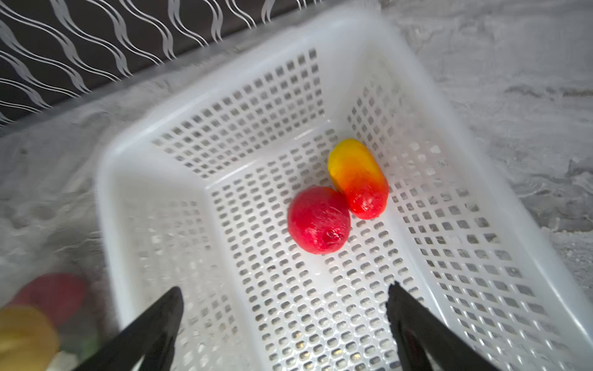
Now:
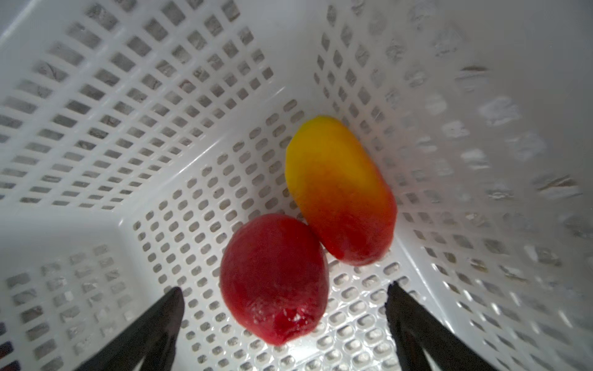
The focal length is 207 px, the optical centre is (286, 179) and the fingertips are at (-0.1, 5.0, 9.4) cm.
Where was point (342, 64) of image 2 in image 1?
[367, 114]
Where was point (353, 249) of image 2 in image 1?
[366, 206]
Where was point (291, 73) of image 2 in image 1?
[334, 114]
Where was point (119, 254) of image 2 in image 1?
[202, 208]
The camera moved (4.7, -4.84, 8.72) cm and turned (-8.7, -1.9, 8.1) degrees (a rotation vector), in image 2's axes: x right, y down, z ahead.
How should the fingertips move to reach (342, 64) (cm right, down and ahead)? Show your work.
In image 1: (367, 114)
Lens distortion: small
Without the rotation = (367, 114) rotated by (8.7, 1.9, -8.1) degrees = (368, 64)
Disparity in x = 368 − 342 = 26 px
Pixels from centre = 368 − 286 = 82 px
Depth = (focal length × move right − pixels from centre × move ahead) / disparity = (207 × 4.7 − 82 × 8.72) / 26 = (972.9 − 715.04) / 26 = 257.86 / 26 = 9.9 cm
Right of the camera ≈ 2.7 cm
Down from the camera ≈ -5.2 cm
From the fingertips = (right, down, depth) − fingertips = (2.7, -5.2, 9.9) − (-0.1, 5.0, 9.4) = (2.8, -10.2, 0.5) cm
Would closing now pinch that exact spot? no
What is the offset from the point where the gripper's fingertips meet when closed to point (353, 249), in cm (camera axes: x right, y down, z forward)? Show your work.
In image 1: (366, 206)
Lens distortion: small
Without the rotation = (366, 206) rotated by (8.7, 1.9, -8.1) degrees = (374, 163)
Disparity in y = 163 − 249 = -86 px
Pixels from centre = 163 − 179 = -16 px
Depth = (focal length × move down − pixels from centre × move ahead) / disparity = (207 × (-4.84) − (-16) × 8.72) / (-86) = (-1001.88 − (-139.52)) / (-86) = -862.36 / (-86) = 10.0 cm
Right of the camera ≈ 3.3 cm
Down from the camera ≈ 3.1 cm
From the fingertips = (right, down, depth) − fingertips = (3.3, 3.1, 10.0) − (-0.1, 5.0, 9.4) = (3.4, -1.9, 0.6) cm
Would closing now pinch that exact spot? maybe
